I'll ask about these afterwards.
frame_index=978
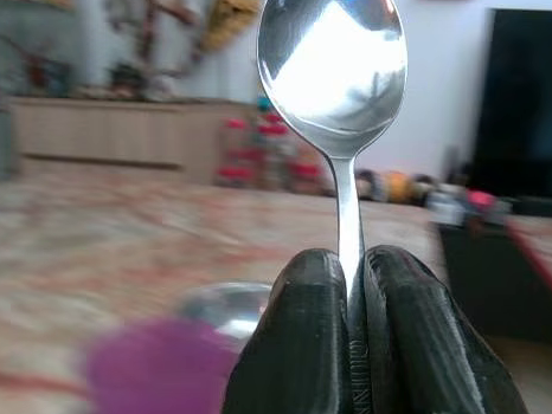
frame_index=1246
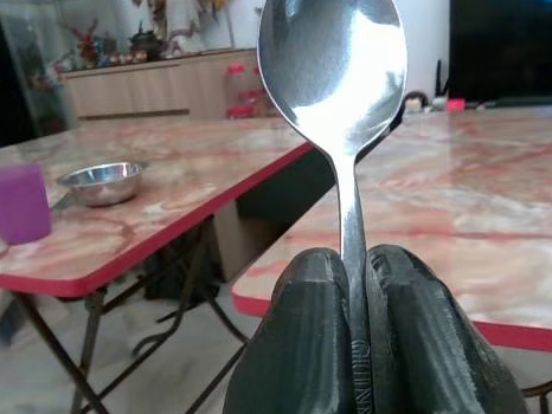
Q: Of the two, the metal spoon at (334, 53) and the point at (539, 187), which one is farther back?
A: the point at (539, 187)
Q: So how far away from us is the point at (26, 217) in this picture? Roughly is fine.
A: about 63 cm
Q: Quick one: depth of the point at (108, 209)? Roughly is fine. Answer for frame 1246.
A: about 71 cm
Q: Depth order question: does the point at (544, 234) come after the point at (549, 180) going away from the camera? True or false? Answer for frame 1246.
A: false
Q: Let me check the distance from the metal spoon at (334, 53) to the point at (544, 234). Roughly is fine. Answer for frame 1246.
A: about 37 cm
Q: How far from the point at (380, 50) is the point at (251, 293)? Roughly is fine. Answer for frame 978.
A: about 31 cm
